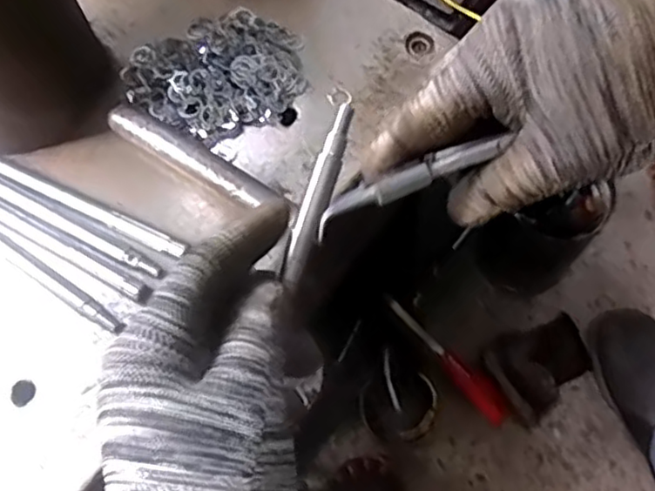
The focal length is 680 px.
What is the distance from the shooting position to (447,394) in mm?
789

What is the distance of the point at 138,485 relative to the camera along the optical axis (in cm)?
22.8

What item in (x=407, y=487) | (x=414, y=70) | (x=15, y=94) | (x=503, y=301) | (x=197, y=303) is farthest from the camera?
(x=503, y=301)

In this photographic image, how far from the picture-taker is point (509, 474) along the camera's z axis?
2.499 ft

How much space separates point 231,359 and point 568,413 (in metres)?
0.637

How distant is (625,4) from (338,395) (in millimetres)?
590

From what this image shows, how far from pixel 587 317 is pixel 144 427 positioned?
27.77 inches

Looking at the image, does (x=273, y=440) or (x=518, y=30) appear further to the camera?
(x=518, y=30)

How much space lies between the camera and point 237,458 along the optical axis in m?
0.227

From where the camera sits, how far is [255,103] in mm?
433

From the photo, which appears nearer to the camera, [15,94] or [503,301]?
[15,94]

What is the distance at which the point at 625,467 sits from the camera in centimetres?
75.6

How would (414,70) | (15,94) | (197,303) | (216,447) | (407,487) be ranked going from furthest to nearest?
(407,487) → (414,70) → (15,94) → (197,303) → (216,447)

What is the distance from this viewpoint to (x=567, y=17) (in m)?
0.265

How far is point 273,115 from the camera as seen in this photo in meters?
0.435

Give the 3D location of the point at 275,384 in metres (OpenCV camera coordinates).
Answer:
(-0.019, 0.051, 0.250)

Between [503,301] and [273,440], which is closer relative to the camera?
[273,440]

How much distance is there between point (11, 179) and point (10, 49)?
81 millimetres

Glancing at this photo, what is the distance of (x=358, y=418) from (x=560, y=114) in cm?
57.6

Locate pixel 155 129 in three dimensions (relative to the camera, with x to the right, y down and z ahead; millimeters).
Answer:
(-105, -71, 414)

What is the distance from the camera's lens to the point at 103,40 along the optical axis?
466mm

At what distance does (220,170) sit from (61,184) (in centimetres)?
9.9

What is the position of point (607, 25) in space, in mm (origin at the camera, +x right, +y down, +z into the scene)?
(107, -84, 259)
